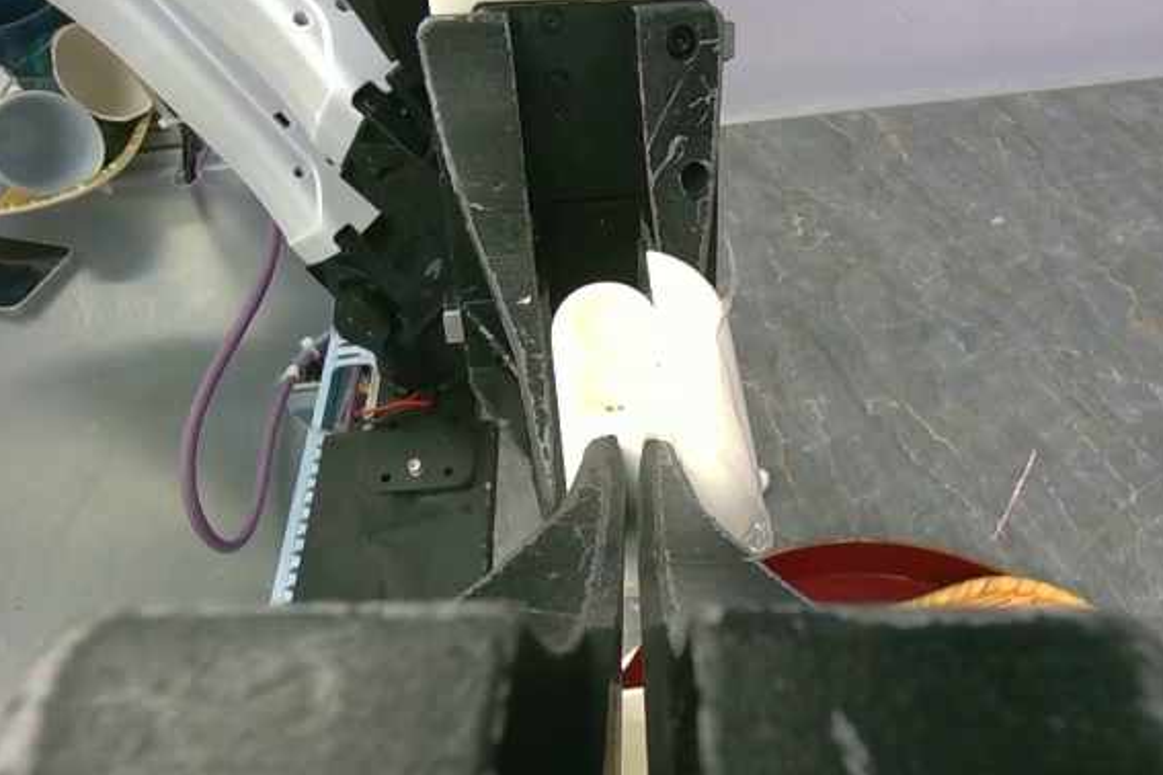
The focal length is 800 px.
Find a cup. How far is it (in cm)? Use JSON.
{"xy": [46, 136], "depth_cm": 66.2}
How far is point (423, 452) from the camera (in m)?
0.510
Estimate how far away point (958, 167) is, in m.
0.647
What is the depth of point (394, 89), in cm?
31.2
